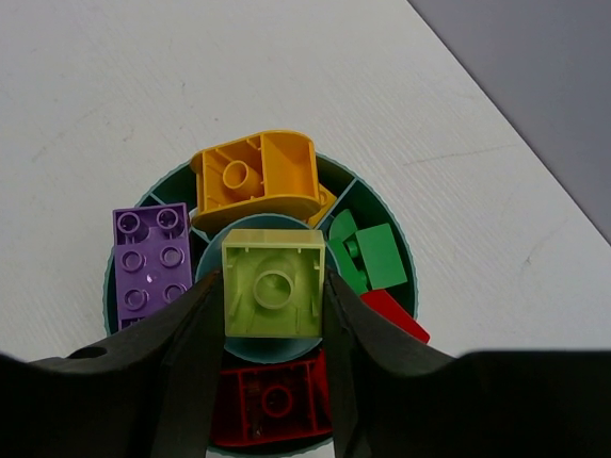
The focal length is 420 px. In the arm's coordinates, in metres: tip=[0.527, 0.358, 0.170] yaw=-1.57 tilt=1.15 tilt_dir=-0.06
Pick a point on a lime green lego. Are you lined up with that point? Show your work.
Lime green lego: pixel (272, 281)
Spot straight below the gripper: (274, 278)
Offset right in the picture: about -0.002 m
Offset up in the picture: about -0.003 m
Picture right, in the arm's axes = (cos(yaw), sin(yaw)) = (cos(-1.57), sin(-1.57)) = (0.001, -1.000)
Picture up, in the arm's axes = (-sin(yaw), cos(yaw)) = (1.000, 0.001)
Move = offset right * picture right + offset up * picture up = -0.002 * (0.001, -1.000) + (-0.003) * (1.000, 0.001) = (-0.003, 0.002) m
Target = tip + move = (0.527, 0.358) + (-0.003, 0.002) = (0.524, 0.360) m
Distance to move = sqrt((-0.003)^2 + 0.002^2) = 0.004 m
Lined up (within 0.02 m)? 0.004 < 0.02, so yes
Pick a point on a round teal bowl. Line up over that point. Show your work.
Round teal bowl: pixel (260, 452)
Spot straight below the gripper: (274, 278)
Offset right in the picture: about 0.000 m
Offset up in the picture: about -0.069 m
Picture right, in the arm's axes = (cos(yaw), sin(yaw)) = (cos(-1.57), sin(-1.57)) = (0.001, -1.000)
Picture up, in the arm's axes = (-sin(yaw), cos(yaw)) = (1.000, 0.001)
Move = offset right * picture right + offset up * picture up = 0.000 * (0.001, -1.000) + (-0.069) * (1.000, 0.001) = (-0.069, 0.000) m
Target = tip + move = (0.527, 0.358) + (-0.069, 0.000) = (0.458, 0.358) m
Distance to move = sqrt((-0.069)^2 + 0.000^2) = 0.069 m
Lined up before the move (within 0.02 m)? 0.069 >= 0.02, so no
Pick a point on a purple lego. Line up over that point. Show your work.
Purple lego: pixel (150, 258)
Spot straight below the gripper: (274, 278)
Offset right in the picture: about -0.050 m
Offset up in the picture: about 0.011 m
Picture right, in the arm's axes = (cos(yaw), sin(yaw)) = (cos(-1.57), sin(-1.57)) = (0.001, -1.000)
Picture up, in the arm's axes = (-sin(yaw), cos(yaw)) = (1.000, 0.001)
Move = offset right * picture right + offset up * picture up = -0.050 * (0.001, -1.000) + 0.011 * (1.000, 0.001) = (0.011, 0.050) m
Target = tip + move = (0.527, 0.358) + (0.011, 0.050) = (0.538, 0.408) m
Distance to move = sqrt(0.011^2 + 0.050^2) = 0.051 m
Lined up before the move (within 0.02 m)? 0.051 >= 0.02, so no
